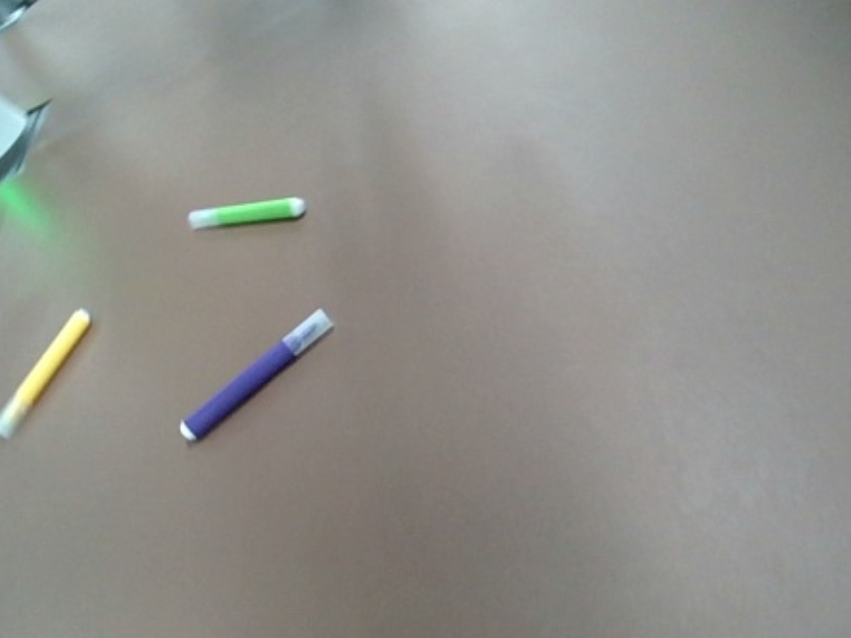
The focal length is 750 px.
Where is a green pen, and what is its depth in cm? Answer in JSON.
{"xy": [285, 208], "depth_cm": 63.7}
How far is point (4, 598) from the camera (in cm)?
52.7
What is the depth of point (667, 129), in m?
0.49
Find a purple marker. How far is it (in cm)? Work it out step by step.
Position in the image: (317, 323)
Edges: (184, 437), (328, 315)
Size in the image = √((328 - 184)² + (437 - 315)²) = 189 px
True size ≈ 13.3 cm
Distance = focal length · true size / size in the image = 750 · 13.3 / 189 = 52.8 cm
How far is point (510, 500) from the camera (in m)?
0.39
